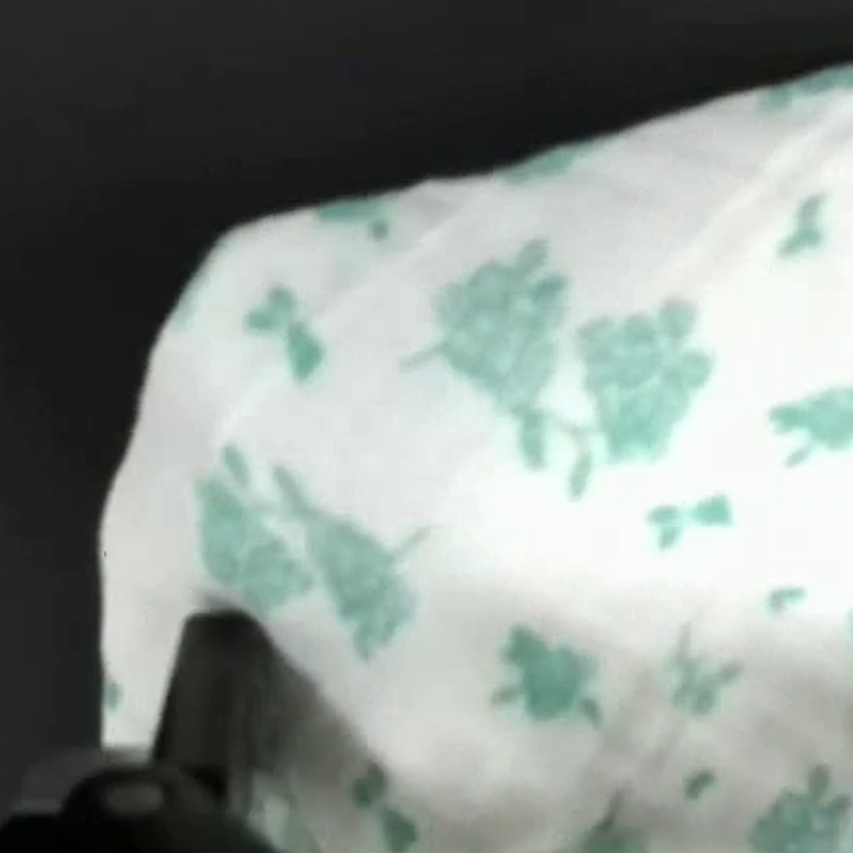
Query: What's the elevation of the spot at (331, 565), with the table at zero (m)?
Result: Around 0.023 meters.
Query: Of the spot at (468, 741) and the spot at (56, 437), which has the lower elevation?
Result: The spot at (56, 437).
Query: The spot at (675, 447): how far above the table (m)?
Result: Around 0.022 meters.
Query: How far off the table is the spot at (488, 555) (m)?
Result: Around 0.025 meters.
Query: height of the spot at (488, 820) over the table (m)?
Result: Around 0.029 meters.
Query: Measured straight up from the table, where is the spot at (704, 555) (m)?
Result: Around 0.024 meters.
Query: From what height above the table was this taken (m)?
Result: Around 0.159 meters.
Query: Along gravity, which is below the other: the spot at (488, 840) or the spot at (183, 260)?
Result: The spot at (183, 260).
